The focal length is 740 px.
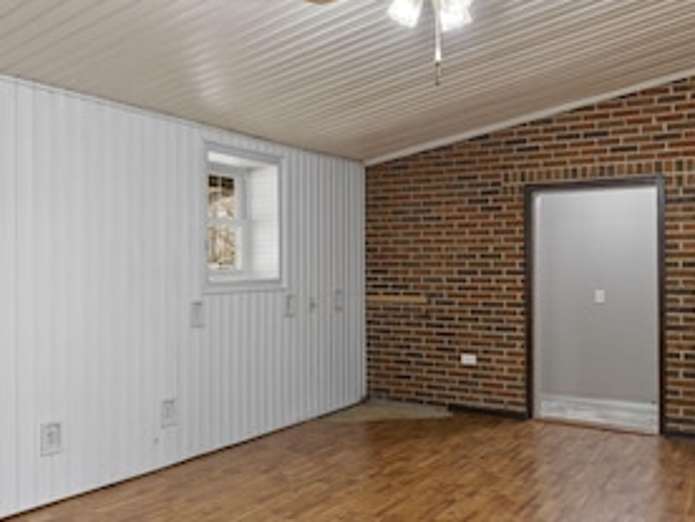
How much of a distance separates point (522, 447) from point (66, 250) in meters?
3.44

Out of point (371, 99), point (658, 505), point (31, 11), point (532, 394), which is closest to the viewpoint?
point (31, 11)

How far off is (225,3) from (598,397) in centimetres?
553

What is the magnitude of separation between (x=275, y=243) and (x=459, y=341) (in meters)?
1.92

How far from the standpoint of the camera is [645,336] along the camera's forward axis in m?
7.00

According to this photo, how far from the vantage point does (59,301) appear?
13.5ft

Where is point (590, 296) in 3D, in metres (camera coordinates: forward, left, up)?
(7.24, -2.29, -0.34)

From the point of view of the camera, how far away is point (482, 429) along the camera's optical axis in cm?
601

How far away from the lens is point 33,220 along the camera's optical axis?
398 cm

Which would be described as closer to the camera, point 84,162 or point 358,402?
point 84,162

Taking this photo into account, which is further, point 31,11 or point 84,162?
point 84,162

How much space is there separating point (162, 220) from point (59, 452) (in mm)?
1595

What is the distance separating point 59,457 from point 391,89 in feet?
10.0

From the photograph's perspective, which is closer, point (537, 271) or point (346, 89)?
point (346, 89)

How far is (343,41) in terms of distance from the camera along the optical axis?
13.0 ft

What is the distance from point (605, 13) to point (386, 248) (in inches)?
133

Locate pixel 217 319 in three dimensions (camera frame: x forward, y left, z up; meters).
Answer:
(5.33, 0.95, -0.42)

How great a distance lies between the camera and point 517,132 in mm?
6396

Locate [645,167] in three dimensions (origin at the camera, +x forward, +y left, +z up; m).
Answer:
(5.88, -2.27, 0.71)

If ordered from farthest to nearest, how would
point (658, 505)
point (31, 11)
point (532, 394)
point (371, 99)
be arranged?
point (532, 394), point (371, 99), point (658, 505), point (31, 11)

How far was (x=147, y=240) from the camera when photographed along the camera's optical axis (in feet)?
15.5

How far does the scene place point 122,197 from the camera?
14.9ft

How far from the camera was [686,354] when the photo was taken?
5758 millimetres
